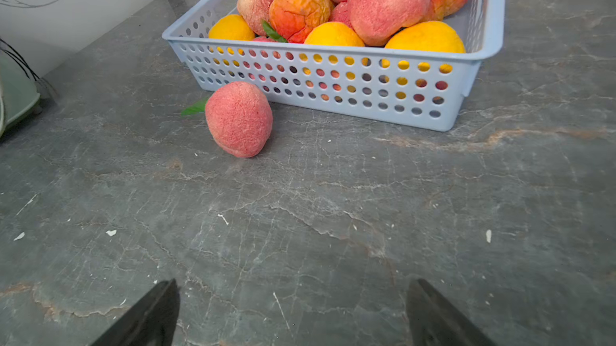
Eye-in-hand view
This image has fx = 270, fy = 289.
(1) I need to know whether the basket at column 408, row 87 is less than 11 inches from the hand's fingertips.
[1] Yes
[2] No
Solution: 1
